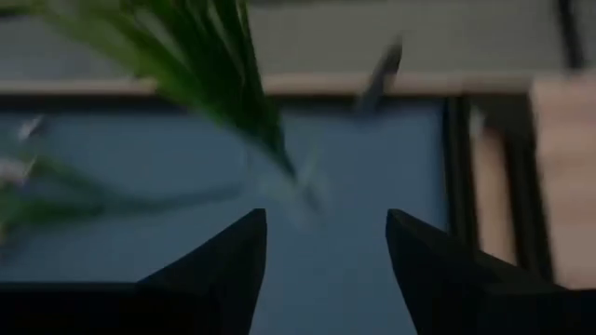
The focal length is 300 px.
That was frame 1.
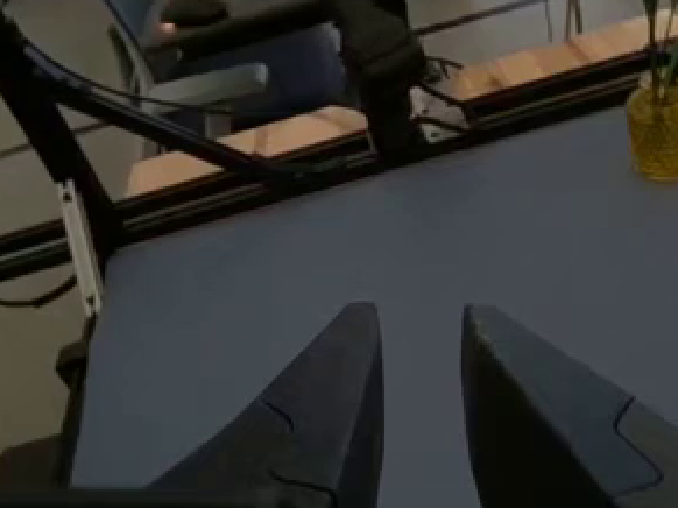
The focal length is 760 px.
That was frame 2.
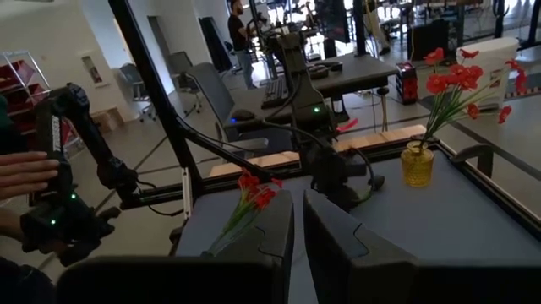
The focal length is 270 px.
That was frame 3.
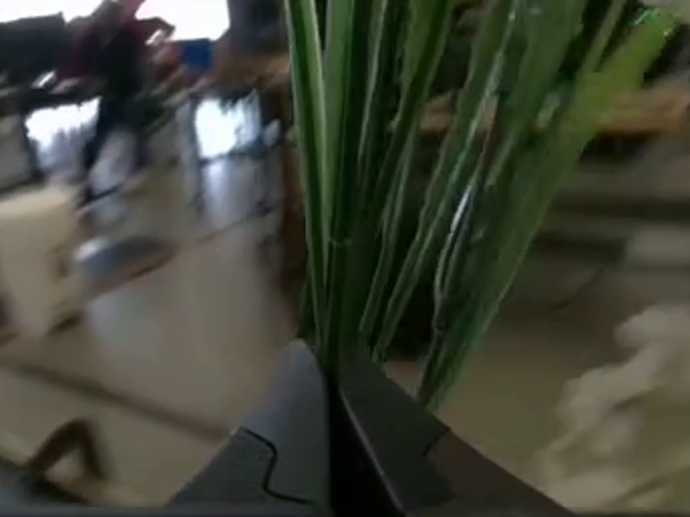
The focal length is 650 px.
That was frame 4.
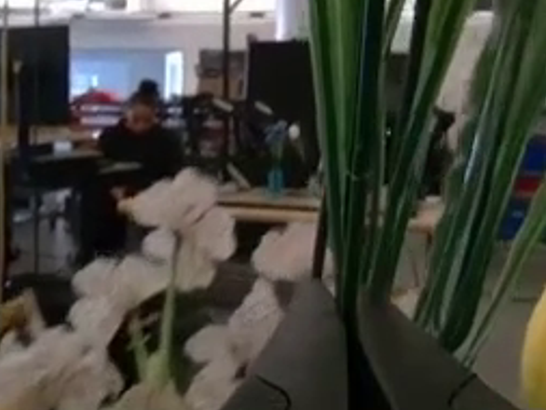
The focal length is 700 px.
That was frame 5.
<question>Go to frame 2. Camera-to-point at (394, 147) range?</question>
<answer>87.3 cm</answer>
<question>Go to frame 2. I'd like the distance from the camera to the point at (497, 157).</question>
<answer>84.9 cm</answer>
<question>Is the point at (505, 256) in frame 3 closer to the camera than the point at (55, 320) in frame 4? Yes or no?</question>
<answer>Yes</answer>
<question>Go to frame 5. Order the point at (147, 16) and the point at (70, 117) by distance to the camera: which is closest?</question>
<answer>The point at (70, 117)</answer>
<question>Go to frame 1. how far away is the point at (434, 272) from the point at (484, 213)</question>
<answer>23.9 cm</answer>
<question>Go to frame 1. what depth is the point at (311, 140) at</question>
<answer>33.1 cm</answer>
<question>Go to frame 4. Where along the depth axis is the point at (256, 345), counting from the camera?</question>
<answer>280.0 cm</answer>
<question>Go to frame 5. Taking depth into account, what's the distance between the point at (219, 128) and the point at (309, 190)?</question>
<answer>55.9 cm</answer>
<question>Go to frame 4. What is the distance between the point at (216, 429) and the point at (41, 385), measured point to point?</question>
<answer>86.0 cm</answer>
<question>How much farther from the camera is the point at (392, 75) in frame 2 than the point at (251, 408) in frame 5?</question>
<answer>72.7 cm</answer>
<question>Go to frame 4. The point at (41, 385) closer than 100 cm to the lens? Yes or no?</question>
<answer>No</answer>
